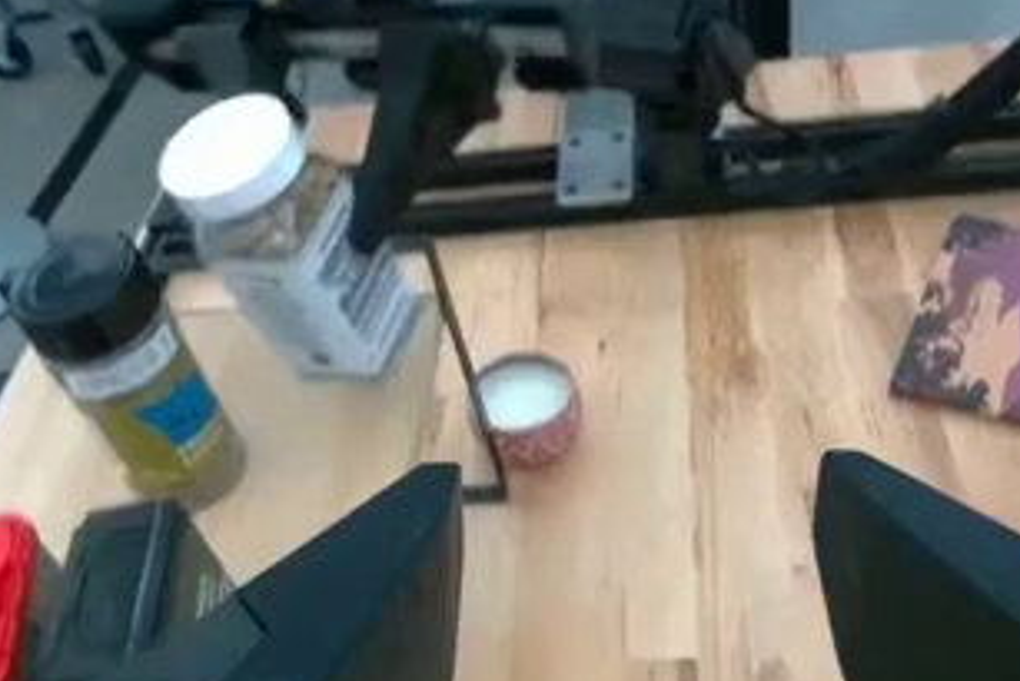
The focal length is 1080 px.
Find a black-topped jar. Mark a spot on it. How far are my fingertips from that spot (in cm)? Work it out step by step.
Where the fingertips would meet: pixel (650, 514), depth ~ 11.0 cm
Black-topped jar: pixel (88, 293), depth ~ 34.6 cm
Ahead = object depth - fingertip depth = 34.6 - 11.0 = 23.6 cm
Right of the fingertips ~ -15.9 cm
Down from the fingertips ~ -3.0 cm
Distance = sqrt(ahead**2 + right**2 + down**2) = sqrt(23.6**2 + (-15.9)**2 + (-3.0)**2) = 28.6 cm
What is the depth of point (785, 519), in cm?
54.4
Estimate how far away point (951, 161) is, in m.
0.706
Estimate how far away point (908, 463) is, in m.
0.558
